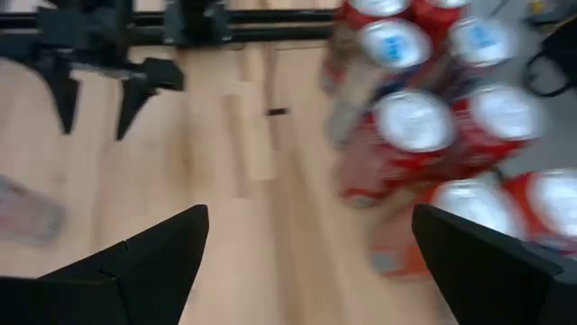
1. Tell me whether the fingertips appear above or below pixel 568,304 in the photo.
Above
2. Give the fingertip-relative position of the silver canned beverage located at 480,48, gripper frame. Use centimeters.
Right 16 cm, up 6 cm, forward 18 cm
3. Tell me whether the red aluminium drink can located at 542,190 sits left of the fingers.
Nope
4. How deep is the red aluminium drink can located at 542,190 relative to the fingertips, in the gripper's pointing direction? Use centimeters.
9 cm
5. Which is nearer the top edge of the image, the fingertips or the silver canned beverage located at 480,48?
The silver canned beverage located at 480,48
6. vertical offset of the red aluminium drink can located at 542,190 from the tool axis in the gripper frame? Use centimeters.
Down 3 cm
